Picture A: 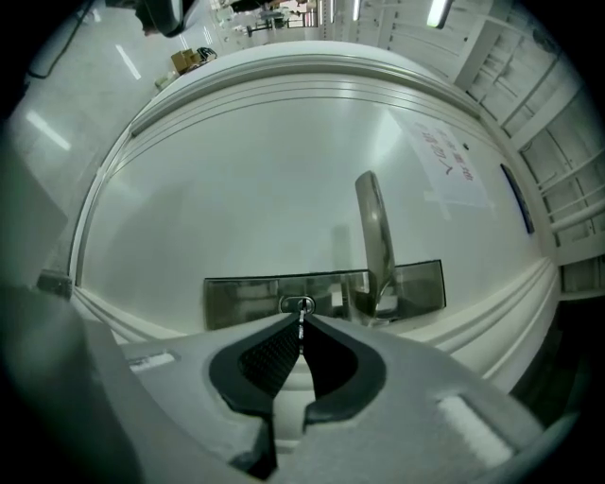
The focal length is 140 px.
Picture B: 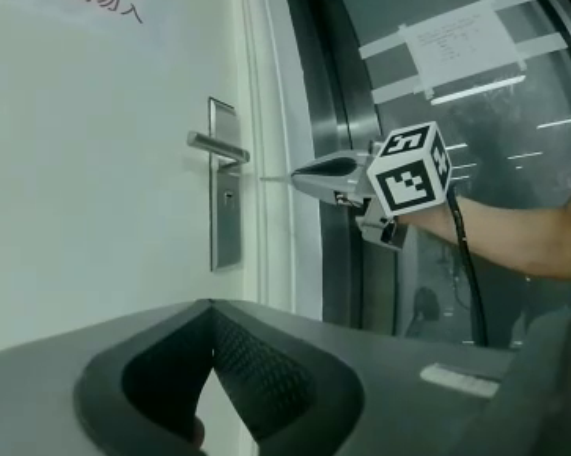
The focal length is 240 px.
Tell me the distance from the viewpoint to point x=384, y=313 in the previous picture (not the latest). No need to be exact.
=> 96 millimetres.
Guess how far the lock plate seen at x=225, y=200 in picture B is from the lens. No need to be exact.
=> 417 millimetres.
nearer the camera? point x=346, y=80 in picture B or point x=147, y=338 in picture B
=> Point x=147, y=338 in picture B.
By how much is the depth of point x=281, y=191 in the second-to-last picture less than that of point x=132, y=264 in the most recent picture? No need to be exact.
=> 80 millimetres.
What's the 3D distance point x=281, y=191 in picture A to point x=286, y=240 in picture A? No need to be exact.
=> 75 millimetres.
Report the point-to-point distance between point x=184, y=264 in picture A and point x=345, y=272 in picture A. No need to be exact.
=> 231 millimetres.
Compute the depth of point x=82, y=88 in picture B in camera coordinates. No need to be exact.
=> 195 millimetres.
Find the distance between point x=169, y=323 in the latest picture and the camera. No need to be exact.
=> 81 millimetres.
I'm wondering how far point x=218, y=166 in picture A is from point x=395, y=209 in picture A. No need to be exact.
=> 306 millimetres.
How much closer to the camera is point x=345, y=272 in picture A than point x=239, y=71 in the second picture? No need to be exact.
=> 295 millimetres.
